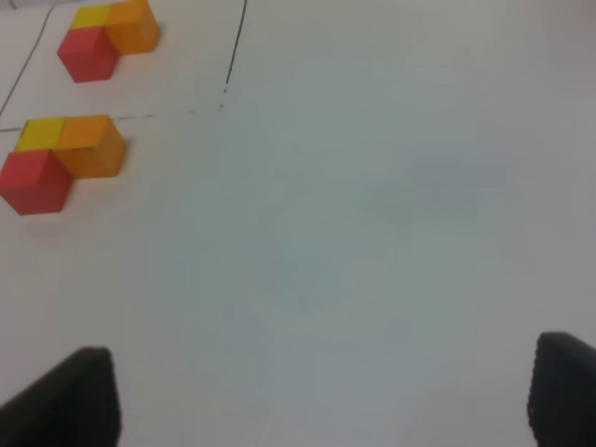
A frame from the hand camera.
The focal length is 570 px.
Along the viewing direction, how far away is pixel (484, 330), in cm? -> roughly 37.0 cm
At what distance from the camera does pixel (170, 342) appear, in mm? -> roughly 401 mm
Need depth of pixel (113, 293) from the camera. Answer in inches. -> roughly 17.1 in
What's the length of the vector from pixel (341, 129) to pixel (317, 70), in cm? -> roughly 8.9 cm
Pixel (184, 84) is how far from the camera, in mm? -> roughly 577 mm
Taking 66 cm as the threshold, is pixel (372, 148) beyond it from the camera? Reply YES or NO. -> NO
